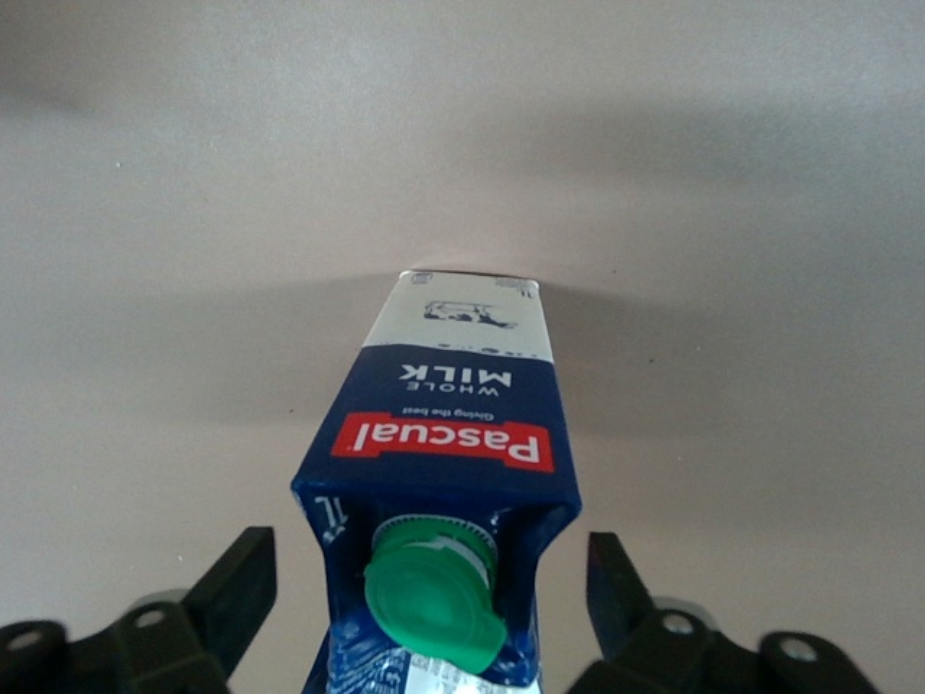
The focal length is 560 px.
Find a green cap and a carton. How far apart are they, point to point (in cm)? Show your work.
Green cap: pixel (432, 593), depth ~ 12.4 cm
Carton: pixel (450, 420), depth ~ 15.9 cm
Offset in the image plane ~ 3.5 cm
Depth offset = 15.9 - 12.4 = 3.5 cm
Straight-line distance = sqrt(offset in the image plane**2 + depth offset**2) = sqrt(3.5**2 + 3.5**2) = 4.9 cm
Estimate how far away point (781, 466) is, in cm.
34.6
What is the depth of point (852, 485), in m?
0.35
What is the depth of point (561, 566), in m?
0.39
